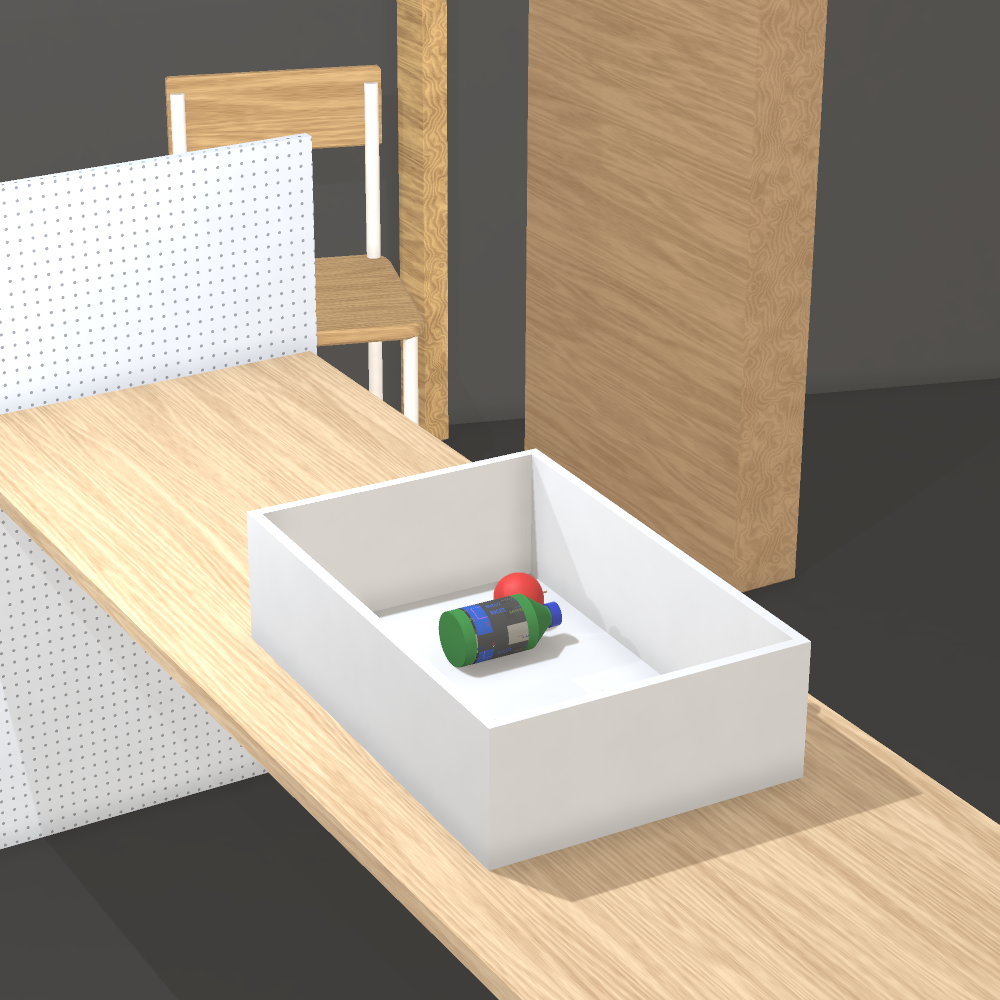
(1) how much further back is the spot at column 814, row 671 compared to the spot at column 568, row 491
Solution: approx. 4.7 ft
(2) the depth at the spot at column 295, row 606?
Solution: approx. 10.2 ft
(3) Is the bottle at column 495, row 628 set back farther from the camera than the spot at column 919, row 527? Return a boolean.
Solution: false
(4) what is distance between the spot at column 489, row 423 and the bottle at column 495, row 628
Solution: approx. 8.5 ft
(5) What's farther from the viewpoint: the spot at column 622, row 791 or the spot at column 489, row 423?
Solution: the spot at column 489, row 423
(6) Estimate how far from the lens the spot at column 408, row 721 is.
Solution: approx. 9.4 ft
